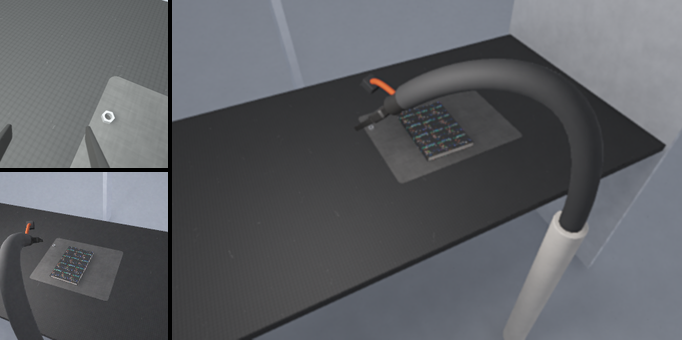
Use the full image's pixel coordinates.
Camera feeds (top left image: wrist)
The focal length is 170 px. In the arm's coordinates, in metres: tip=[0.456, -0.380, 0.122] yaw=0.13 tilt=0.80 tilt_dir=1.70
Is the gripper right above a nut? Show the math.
Nut: at (110, 115)
Where the gripper would land, going straight down: (53, 151)
Gap right in the image ~ 0.083 m
Gap up in the image ~ 0.053 m
Image right, in the arm's axes = (cos(yaw), sin(yaw)) = (cos(0.13), sin(0.13)) = (0.992, 0.130)
Image up, in the arm's axes = (-sin(yaw), cos(yaw)) = (-0.130, 0.992)
Move = gap right * image right + gap up * image up = 0.083 * (0.992, 0.130) + 0.053 * (-0.130, 0.992) = (0.075, 0.063) m
Goal = tip + move = (0.456, -0.380) + (0.075, 0.063) = (0.531, -0.317) m
Length of the move = sqrt(0.075**2 + 0.063**2) = 0.098 m
Lined up (within 0.02 m)? 0.098 >= 0.02, so no
